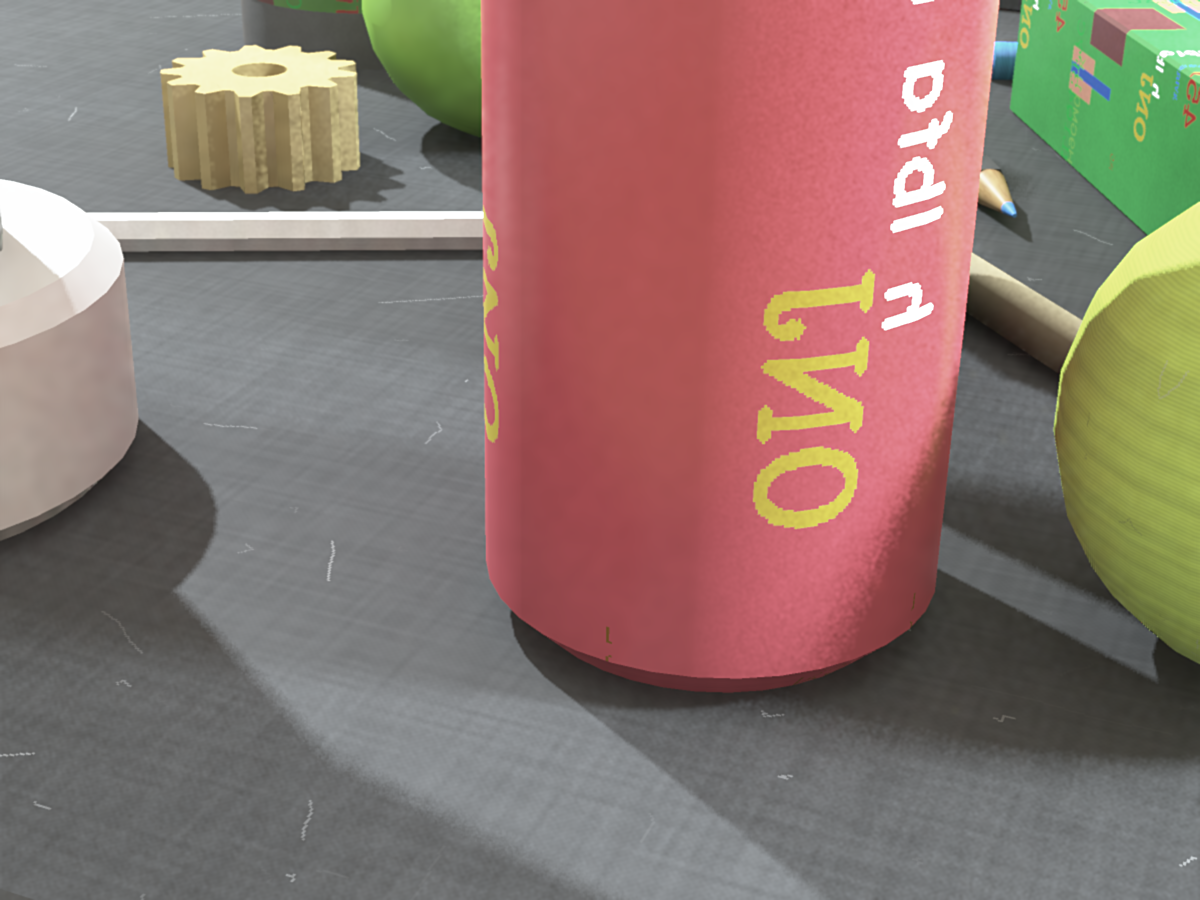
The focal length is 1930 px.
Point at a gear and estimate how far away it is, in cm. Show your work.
Position in the image: (261, 118)
Endpoints: (165, 126), (357, 112)
Span in pixels = √((357 − 165)² + (126 − 112)²) = 193 px
True span ≈ 4.2 cm
Distance = focal length × true span / span in pixels = 1930 × 4.2 / 193 = 42.0 cm
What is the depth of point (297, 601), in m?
0.27
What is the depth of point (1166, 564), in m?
0.23
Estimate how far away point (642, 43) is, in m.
0.21
